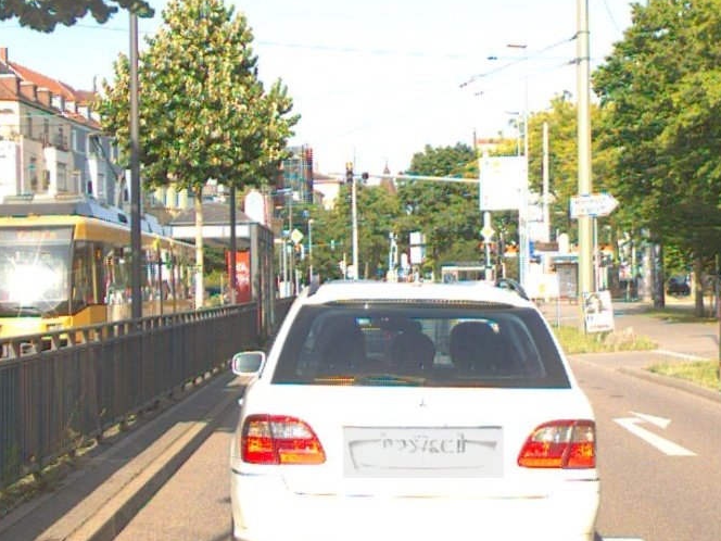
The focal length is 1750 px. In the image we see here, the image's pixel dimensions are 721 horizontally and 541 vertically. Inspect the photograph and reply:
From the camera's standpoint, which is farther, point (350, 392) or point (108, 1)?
point (108, 1)

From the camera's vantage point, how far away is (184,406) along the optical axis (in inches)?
754

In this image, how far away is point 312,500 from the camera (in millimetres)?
7523

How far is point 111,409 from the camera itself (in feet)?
48.9

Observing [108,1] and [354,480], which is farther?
[108,1]

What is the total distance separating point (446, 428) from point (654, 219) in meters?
56.5

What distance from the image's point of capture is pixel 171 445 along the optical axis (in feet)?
48.0

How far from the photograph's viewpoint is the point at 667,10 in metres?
56.7

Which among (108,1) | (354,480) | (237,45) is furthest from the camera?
(237,45)

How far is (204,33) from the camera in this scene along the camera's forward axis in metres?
29.1

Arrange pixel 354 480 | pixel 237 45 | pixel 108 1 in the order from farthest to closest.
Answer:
pixel 237 45 > pixel 108 1 > pixel 354 480

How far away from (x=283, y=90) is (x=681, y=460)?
1636 centimetres

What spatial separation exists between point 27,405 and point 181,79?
18164 millimetres

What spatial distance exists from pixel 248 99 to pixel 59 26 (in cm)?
1744

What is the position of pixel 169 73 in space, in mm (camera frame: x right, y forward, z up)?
(-3152, 28980, 3098)

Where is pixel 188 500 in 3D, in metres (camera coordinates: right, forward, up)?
(-1.18, 11.99, -1.50)

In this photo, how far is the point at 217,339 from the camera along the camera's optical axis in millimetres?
26553

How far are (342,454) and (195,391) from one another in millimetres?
14630

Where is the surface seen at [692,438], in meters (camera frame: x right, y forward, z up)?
(3.20, 16.90, -1.54)

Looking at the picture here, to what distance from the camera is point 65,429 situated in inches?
447

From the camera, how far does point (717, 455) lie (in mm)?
15269

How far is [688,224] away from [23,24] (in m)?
44.8
